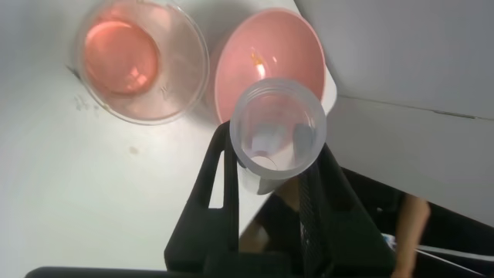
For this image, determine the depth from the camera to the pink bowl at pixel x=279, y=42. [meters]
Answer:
0.294 m
